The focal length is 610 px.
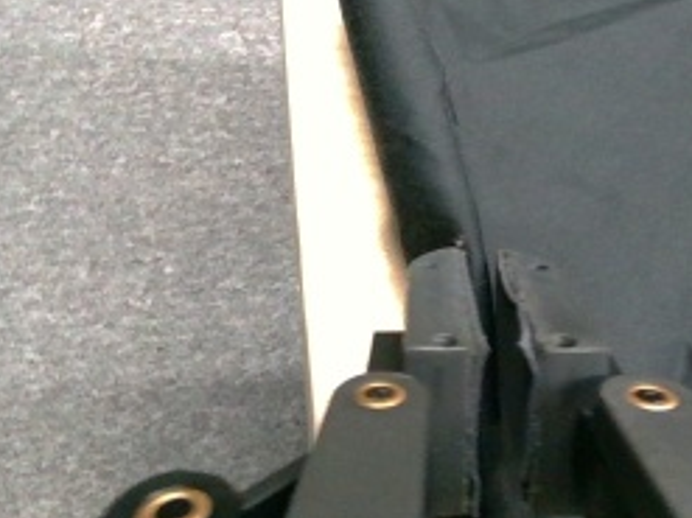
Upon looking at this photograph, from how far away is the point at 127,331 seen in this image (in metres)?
0.81

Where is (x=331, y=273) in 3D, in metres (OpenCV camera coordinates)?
(-0.002, 0.003, 0.121)

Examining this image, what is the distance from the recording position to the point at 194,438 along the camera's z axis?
30.05 inches

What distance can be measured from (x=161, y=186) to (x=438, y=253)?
839mm

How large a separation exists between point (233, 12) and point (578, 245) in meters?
1.01

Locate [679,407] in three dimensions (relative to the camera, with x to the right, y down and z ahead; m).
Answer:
(0.037, 0.017, 0.063)

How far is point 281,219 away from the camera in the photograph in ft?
2.92

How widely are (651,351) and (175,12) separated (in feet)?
3.44

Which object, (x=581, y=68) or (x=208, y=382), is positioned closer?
(x=581, y=68)

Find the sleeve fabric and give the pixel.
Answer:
(491, 357)

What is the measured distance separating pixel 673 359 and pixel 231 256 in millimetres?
781

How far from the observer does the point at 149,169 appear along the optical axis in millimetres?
902

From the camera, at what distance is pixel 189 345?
807 mm

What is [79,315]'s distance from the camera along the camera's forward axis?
81.2 centimetres

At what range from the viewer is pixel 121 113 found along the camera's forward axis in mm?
933

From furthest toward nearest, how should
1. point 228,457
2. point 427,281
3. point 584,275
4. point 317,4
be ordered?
1. point 228,457
2. point 317,4
3. point 584,275
4. point 427,281

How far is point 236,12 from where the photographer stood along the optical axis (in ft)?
3.38

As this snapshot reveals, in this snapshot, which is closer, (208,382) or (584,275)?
(584,275)
